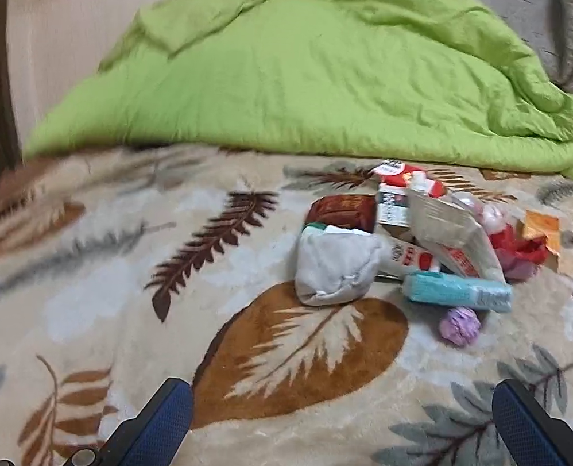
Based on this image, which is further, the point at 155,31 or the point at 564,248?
the point at 155,31

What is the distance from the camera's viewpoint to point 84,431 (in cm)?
15.0

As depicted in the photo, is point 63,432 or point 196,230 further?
point 196,230

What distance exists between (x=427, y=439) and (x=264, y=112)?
52.3cm

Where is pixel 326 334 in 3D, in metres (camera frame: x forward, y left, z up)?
(0.228, -0.026, -0.067)

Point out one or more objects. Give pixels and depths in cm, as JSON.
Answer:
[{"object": "teal tube", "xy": [457, 292], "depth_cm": 20.8}, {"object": "leaf-print blanket", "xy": [287, 349], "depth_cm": 21.4}, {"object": "bunched green quilt", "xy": [322, 68], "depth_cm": 60.4}, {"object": "crumpled white wad", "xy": [337, 266], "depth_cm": 23.9}, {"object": "purple paper ball", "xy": [459, 327], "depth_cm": 20.6}]

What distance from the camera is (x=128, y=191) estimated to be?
44.8 centimetres

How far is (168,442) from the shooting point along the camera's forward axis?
0.087 metres

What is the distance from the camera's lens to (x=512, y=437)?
2.93 inches

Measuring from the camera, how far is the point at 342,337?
0.738ft

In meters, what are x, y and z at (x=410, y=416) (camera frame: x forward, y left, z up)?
(0.166, -0.066, -0.100)

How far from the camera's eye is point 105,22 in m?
0.808

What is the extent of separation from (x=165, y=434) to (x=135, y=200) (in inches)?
14.87

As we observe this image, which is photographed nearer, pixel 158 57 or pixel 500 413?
pixel 500 413

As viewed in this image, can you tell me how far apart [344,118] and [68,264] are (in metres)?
0.459

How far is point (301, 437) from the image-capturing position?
0.160m

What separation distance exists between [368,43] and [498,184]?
1.282 ft

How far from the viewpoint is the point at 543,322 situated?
224mm
